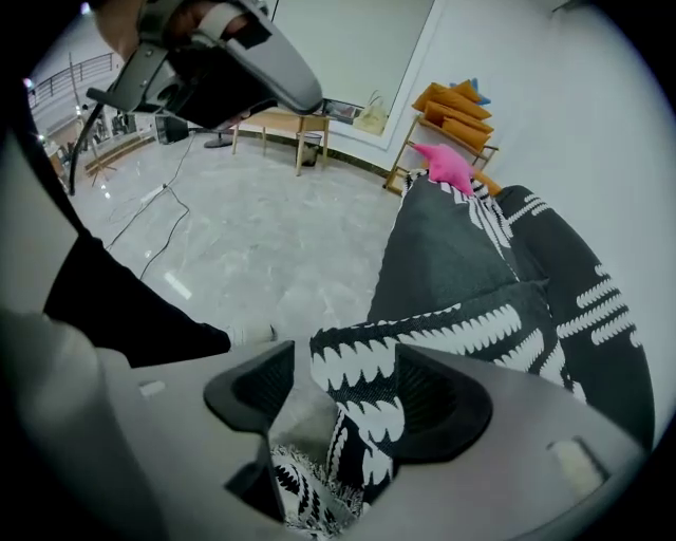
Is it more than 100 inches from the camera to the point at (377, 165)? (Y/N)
N.

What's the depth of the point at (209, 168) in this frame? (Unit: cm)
101.7 centimetres.

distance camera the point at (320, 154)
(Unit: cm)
159.7 centimetres.

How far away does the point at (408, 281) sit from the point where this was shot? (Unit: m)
0.344 metres.

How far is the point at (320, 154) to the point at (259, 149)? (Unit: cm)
69.9 centimetres.

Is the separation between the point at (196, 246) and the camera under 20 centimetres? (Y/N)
N.

